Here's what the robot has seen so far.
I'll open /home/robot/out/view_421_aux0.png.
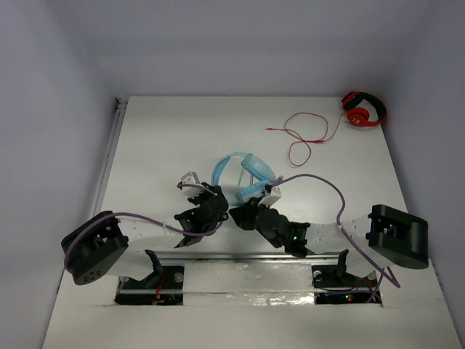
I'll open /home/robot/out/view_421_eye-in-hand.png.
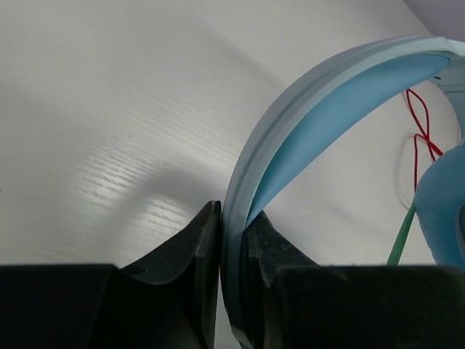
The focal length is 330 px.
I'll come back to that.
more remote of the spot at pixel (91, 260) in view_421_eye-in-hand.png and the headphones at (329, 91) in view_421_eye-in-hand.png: The spot at pixel (91, 260) in view_421_eye-in-hand.png
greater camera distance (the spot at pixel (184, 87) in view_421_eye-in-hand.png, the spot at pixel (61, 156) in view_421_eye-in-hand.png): The spot at pixel (184, 87) in view_421_eye-in-hand.png
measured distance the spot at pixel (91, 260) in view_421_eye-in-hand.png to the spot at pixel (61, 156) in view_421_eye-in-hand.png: 2.4 inches
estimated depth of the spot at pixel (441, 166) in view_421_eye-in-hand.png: 6.7 inches
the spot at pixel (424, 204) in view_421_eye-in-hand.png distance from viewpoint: 7.2 inches
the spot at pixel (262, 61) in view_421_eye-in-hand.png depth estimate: 12.0 inches
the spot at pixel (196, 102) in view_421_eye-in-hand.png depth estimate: 9.9 inches
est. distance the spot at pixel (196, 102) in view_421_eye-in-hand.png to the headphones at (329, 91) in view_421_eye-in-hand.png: 6.3 inches
